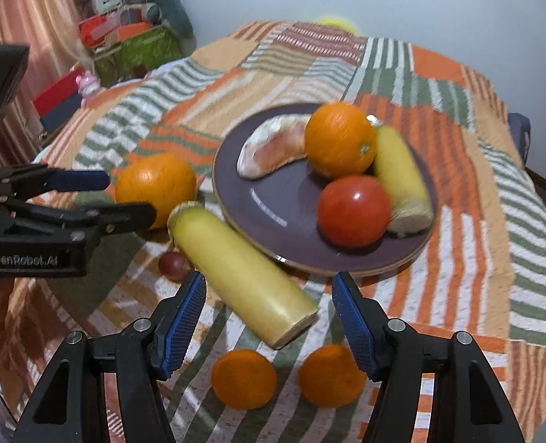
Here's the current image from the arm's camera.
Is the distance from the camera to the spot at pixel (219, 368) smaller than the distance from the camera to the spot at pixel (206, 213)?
Yes.
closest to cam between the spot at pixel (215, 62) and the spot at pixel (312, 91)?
The spot at pixel (312, 91).
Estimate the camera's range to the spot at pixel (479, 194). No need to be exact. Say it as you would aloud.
Nineteen centimetres.
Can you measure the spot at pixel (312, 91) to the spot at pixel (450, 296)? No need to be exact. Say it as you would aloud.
Twenty-nine centimetres.
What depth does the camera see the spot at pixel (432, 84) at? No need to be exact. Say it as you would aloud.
Thirty centimetres.
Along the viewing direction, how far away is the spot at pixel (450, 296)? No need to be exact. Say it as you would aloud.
Fourteen centimetres.
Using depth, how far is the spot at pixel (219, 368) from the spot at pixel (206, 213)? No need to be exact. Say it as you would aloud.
Ten centimetres.
